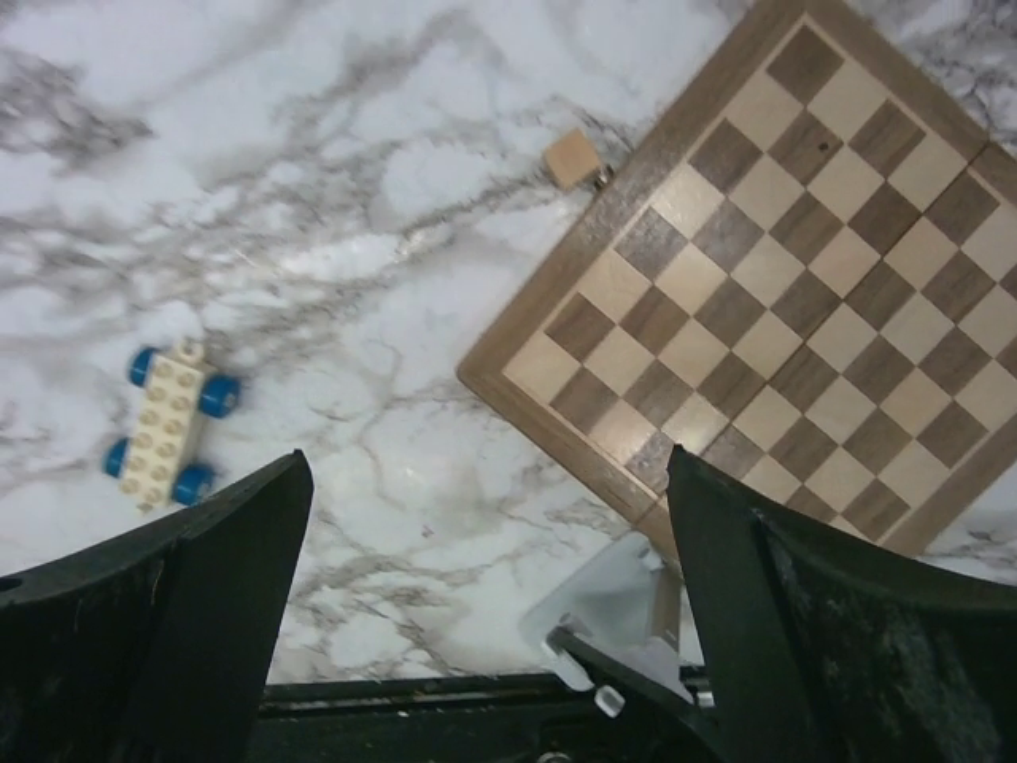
Width-wise, the small tan wooden cube comes in at 1.1 inches.
